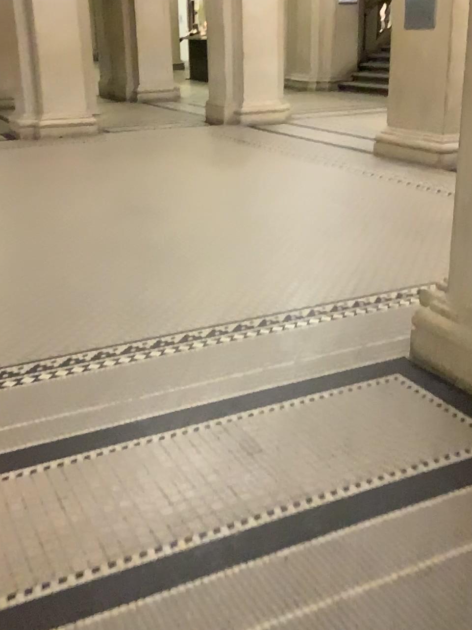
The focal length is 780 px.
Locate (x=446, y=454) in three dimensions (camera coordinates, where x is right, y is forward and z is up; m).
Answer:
(0.64, 2.40, -0.43)

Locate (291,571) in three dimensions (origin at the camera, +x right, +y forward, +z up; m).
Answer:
(0.13, 1.89, -0.62)

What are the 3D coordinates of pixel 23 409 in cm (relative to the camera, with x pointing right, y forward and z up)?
(-73, 272, -33)

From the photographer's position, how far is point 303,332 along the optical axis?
335 cm

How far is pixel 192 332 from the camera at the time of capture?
3.37 metres

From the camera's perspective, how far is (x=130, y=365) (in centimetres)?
306

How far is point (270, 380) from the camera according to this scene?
2925mm

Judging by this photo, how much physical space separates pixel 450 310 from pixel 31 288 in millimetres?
2104

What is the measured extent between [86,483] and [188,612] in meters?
0.63

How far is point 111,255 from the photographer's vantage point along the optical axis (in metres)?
4.45

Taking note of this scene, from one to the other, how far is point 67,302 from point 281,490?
6.09 ft

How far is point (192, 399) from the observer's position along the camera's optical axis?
9.13ft

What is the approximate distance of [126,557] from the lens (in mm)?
1951

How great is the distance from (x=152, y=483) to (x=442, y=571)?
842 mm

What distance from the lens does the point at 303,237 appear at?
4749mm

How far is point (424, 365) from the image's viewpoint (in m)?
3.00
